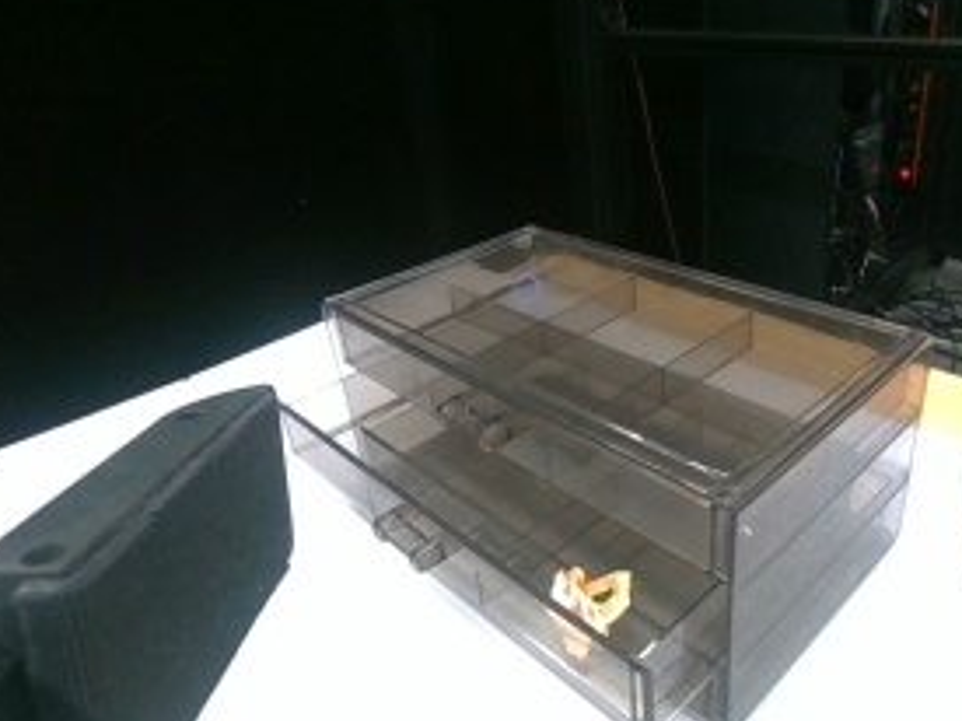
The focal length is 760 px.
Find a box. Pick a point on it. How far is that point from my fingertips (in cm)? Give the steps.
Where the fingertips would meet: at (609, 411), depth: about 11.2 cm
Box: at (606, 428), depth: about 25.2 cm
Forward = object depth - fingertip depth = 25.2 - 11.2 = 14.0 cm
Right of the fingertips: about 1.0 cm
Down from the fingertips: about 1.4 cm
Distance = sqrt(forward^2 + right^2 + down^2) = sqrt(14.0^2 + 1.0^2 + 1.4^2) = 14.1 cm
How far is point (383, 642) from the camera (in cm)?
31.5
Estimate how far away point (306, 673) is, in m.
0.30
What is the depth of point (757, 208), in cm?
161.5
